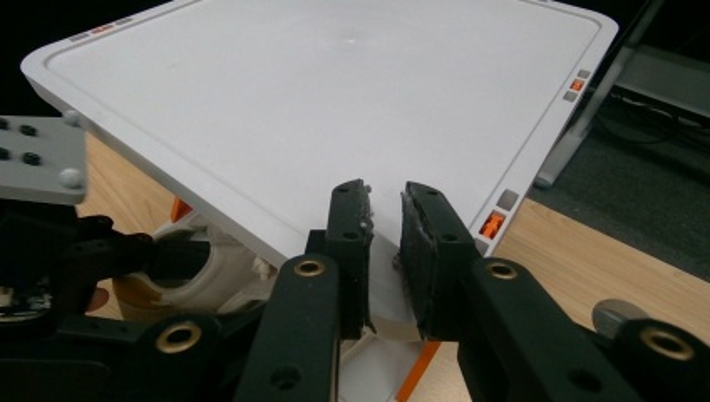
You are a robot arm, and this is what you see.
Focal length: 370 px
3D dist the spot at pixel 267,149 to the spot at pixel 437,49 ... 0.125 metres
farther of the spot at pixel 325,210 and the spot at pixel 672,44 ... The spot at pixel 672,44
Euclidean the spot at pixel 672,44–the spot at pixel 648,131 ... 0.373 metres
nearer to lens (the spot at pixel 267,149 / the spot at pixel 402,103) ... The spot at pixel 267,149
